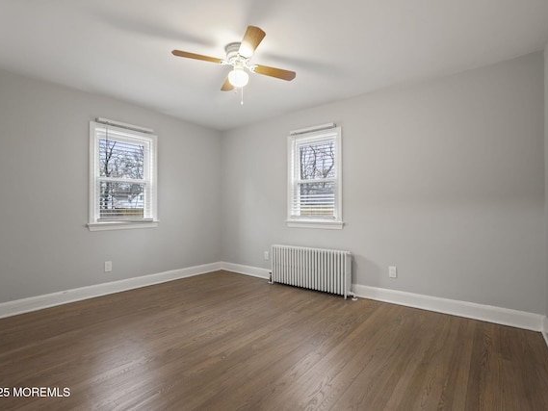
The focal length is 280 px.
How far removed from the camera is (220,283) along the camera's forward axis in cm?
432

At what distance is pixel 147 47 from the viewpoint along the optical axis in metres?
2.61

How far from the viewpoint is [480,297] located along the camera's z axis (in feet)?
9.17

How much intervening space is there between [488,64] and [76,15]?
3.70m

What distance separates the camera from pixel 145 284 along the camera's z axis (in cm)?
420

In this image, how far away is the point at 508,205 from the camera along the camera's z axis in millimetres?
2662

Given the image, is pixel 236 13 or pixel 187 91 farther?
pixel 187 91

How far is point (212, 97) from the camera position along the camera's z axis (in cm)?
374

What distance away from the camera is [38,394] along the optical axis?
1.77 meters

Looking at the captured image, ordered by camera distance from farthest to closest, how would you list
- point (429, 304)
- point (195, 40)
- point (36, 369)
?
point (429, 304) → point (195, 40) → point (36, 369)

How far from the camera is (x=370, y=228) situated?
3536mm

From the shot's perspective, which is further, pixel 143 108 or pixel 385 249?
pixel 143 108

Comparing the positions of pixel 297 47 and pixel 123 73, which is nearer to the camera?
pixel 297 47

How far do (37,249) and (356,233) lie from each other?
3775mm

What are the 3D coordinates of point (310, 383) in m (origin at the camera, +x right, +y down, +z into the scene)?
(0.24, 1.17, 1.84)

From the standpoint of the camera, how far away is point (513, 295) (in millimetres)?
2630

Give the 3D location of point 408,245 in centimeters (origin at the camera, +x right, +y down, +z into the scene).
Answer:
(158, 47, 324)

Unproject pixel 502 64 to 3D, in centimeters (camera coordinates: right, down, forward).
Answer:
(225, -139, 270)

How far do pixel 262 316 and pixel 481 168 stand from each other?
2.73 meters

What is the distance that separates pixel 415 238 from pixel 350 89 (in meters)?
1.96

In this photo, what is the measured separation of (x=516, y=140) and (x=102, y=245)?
4.87 meters

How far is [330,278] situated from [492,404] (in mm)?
2131

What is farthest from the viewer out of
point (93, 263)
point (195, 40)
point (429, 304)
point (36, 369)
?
point (93, 263)
